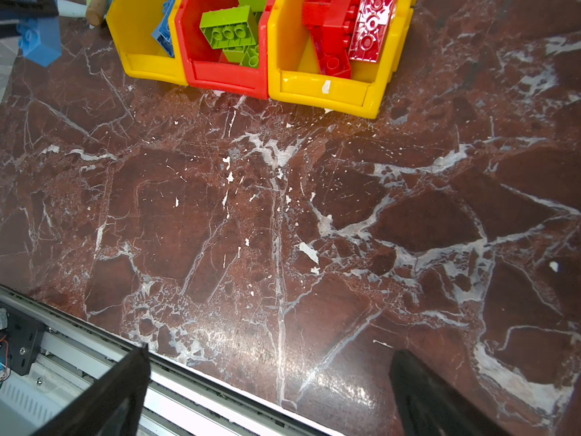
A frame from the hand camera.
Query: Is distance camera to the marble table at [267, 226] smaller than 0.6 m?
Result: Yes.
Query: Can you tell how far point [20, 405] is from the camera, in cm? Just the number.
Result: 32
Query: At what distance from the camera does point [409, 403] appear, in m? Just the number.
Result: 0.09
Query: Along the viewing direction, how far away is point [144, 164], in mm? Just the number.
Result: 345
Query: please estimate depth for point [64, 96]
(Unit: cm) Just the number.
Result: 42
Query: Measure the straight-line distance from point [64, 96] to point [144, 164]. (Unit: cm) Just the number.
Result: 26
